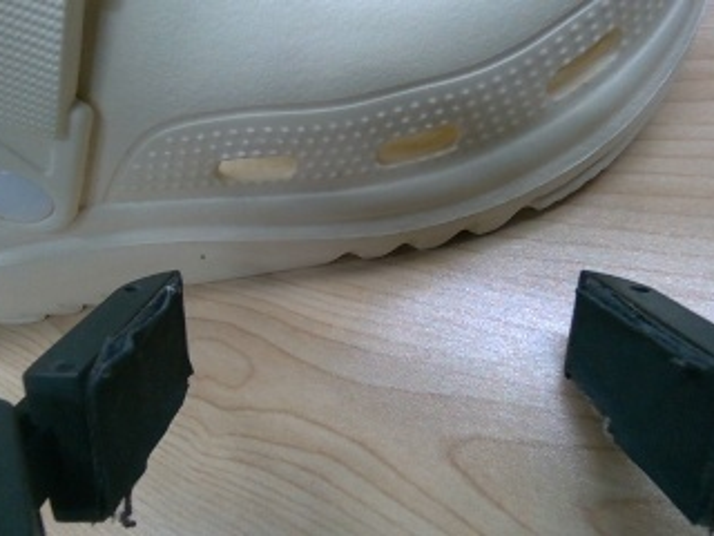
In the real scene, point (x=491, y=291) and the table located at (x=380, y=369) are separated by 0.034 metres, point to point.
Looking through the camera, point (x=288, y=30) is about 0.090 metres away.
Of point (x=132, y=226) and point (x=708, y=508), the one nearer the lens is point (x=708, y=508).
